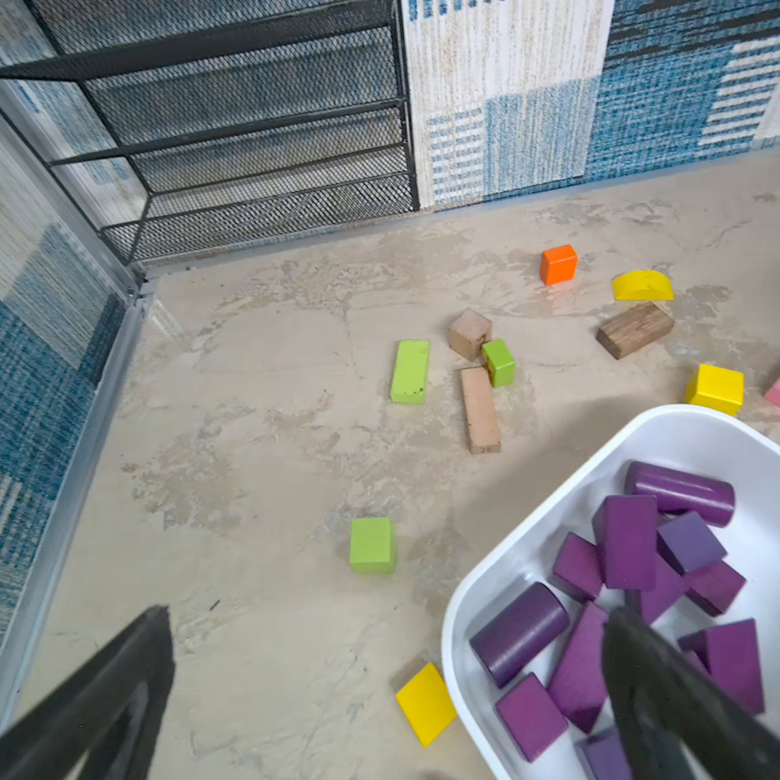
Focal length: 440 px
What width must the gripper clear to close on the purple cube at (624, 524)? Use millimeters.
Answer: 34 millimeters.
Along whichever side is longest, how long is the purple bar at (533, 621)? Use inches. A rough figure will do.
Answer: 2 inches.
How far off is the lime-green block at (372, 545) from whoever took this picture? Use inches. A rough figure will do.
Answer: 12 inches.
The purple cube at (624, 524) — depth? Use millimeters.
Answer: 268 millimeters.
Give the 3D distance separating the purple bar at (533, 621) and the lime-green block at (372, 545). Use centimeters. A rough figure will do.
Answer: 11 centimeters.
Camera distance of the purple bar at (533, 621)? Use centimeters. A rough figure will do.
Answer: 27 centimeters.
